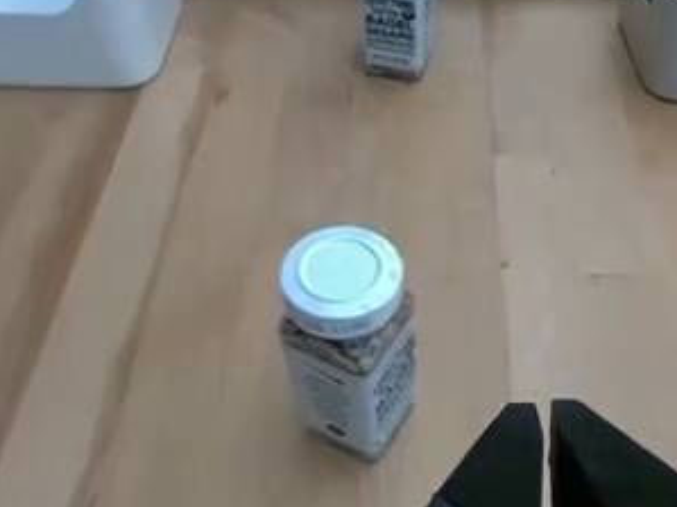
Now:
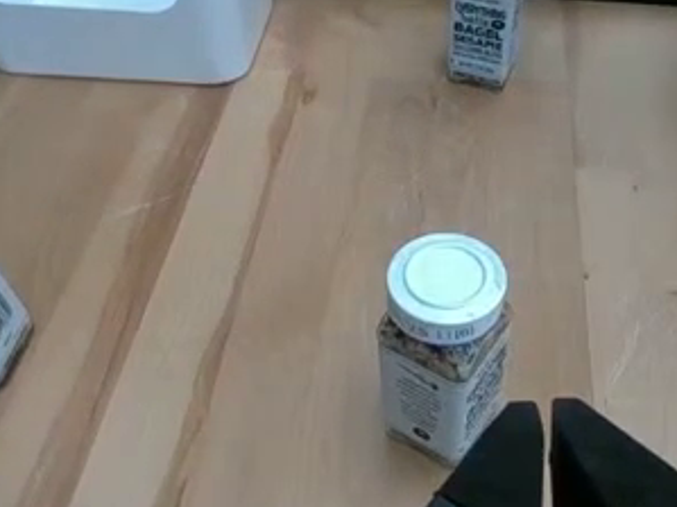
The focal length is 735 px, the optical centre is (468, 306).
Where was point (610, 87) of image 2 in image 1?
[527, 73]
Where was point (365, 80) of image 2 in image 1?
[279, 76]
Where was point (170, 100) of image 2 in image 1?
[78, 105]
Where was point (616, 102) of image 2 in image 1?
[534, 89]
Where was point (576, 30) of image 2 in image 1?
[491, 18]
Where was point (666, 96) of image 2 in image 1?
[583, 80]
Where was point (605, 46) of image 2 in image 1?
[522, 33]
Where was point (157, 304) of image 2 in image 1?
[65, 314]
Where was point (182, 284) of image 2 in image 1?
[91, 292]
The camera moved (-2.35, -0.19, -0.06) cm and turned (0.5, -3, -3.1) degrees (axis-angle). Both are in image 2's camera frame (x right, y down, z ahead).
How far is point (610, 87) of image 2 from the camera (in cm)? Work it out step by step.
Match in image 1: (527, 73)
Lens distortion: small
Corrected for the turn = (527, 73) rotated by (-0.5, 3, 3.1) degrees = (578, 83)
Disparity in x = 578 − 610 = -32 px
Pixels from centre = 578 − 468 = 110 px
Depth = (focal length × move right − pixels from centre × move ahead) / disparity = (735 × (-2.35) − 110 × (-0.06)) / (-32) = (-1727.25 − (-6.6)) / (-32) = -1720.65 / (-32) = 53.8 cm
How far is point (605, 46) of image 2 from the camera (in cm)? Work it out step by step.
Match in image 1: (522, 33)
Lens distortion: small
Corrected for the turn = (522, 33) rotated by (-0.5, 3, 3.1) degrees = (575, 43)
Disparity in x = 575 − 605 = -30 px
Pixels from centre = 575 − 468 = 107 px
Depth = (focal length × move right − pixels from centre × move ahead) / disparity = (735 × (-2.35) − 107 × (-0.06)) / (-30) = (-1727.25 − (-6.42)) / (-30) = -1720.83 / (-30) = 57.4 cm
